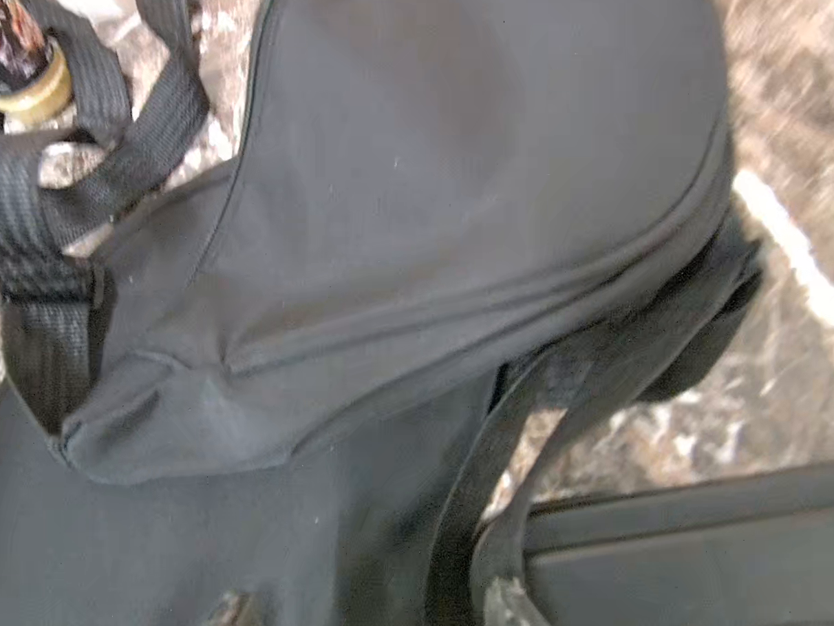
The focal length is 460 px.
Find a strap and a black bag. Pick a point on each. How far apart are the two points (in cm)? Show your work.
Strap: pixel (700, 293), depth ≈ 13.0 cm
Black bag: pixel (462, 244), depth ≈ 14.0 cm
Difference across the image ≈ 6.7 cm
Depth difference = 14.0 - 13.0 = 1.0 cm
Straight-line distance = sqrt(difference across the image^2 + depth difference^2) = sqrt(6.7^2 + 1.0^2) = 6.8 cm
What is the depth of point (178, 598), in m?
0.132
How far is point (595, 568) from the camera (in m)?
0.100
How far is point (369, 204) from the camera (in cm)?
15.3
